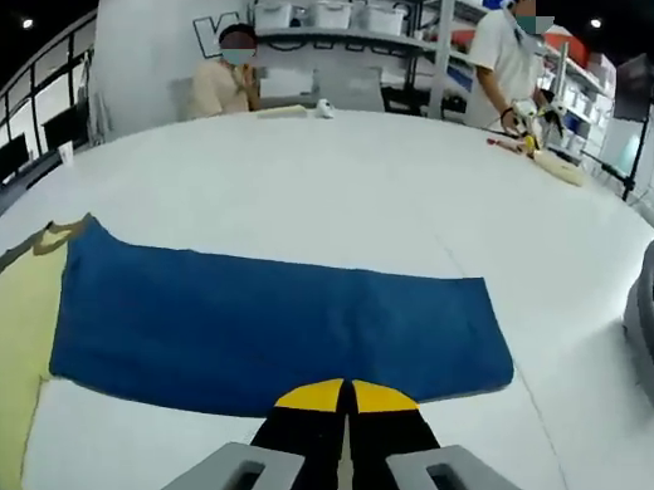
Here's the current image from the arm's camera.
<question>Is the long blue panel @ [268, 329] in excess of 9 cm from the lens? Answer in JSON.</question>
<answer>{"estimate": true}</answer>
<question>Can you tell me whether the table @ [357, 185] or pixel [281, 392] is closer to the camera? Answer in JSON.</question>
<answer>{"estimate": "pixel [281, 392]"}</answer>
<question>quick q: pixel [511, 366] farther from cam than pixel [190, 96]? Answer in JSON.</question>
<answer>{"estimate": false}</answer>
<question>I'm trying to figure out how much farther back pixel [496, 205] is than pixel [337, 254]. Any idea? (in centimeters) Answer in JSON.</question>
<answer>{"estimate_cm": 9.8}</answer>
